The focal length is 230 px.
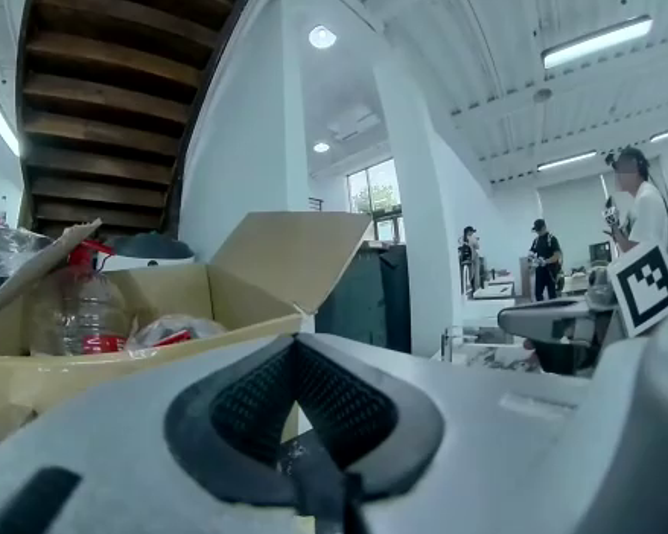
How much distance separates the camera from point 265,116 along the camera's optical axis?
0.781 meters

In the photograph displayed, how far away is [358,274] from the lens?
3.547 ft

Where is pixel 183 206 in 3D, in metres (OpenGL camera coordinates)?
(-1.365, 0.528, -1.751)

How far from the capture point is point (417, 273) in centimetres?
129.6

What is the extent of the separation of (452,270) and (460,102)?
222.8cm

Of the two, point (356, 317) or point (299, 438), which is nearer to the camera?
point (299, 438)

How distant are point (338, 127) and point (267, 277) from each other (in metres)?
5.713

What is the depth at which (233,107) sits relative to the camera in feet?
3.331

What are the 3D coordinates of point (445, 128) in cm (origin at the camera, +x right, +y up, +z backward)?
(140.0, 158.1, -239.0)

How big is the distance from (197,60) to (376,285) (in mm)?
1737

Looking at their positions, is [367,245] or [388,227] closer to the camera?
[367,245]

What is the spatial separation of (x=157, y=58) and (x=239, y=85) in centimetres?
58.3

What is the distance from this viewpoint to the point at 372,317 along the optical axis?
114.9cm

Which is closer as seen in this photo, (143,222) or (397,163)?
(397,163)

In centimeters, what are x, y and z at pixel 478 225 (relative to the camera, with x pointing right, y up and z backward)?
(345.5, 85.8, -515.3)

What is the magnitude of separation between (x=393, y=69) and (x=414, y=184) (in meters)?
0.853

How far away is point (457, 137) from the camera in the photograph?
2649 mm

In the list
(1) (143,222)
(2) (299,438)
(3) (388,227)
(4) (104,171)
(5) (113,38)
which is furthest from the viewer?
(3) (388,227)

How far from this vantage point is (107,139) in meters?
0.900

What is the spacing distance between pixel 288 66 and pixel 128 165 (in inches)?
56.72

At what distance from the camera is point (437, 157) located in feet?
4.074

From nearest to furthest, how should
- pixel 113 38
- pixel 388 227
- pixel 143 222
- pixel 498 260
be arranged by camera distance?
pixel 113 38 → pixel 143 222 → pixel 498 260 → pixel 388 227

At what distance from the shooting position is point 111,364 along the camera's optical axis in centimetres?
18.7
